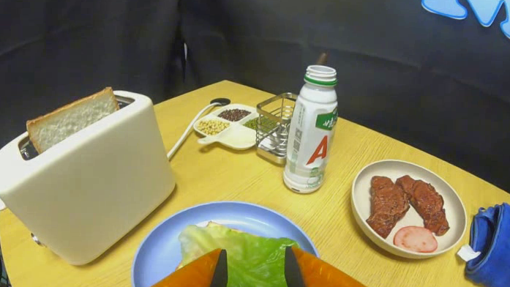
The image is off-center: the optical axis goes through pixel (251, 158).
**Question:** Suppose the camera sits at the origin with axes x right, y down, z forward. Where, in millimeters, is the toaster?
**Answer:** [-173, 37, 194]

**Question:** What is the position of the white bottle expressed in the camera frame? Axes: x right, y down, z forward. Answer in millimeters.
**Answer:** [75, -71, 278]

**Question:** What is the position of the bread slice in millimeters, measured from the camera along the axes x right, y down, z forward?
**Answer:** [-185, -49, 195]

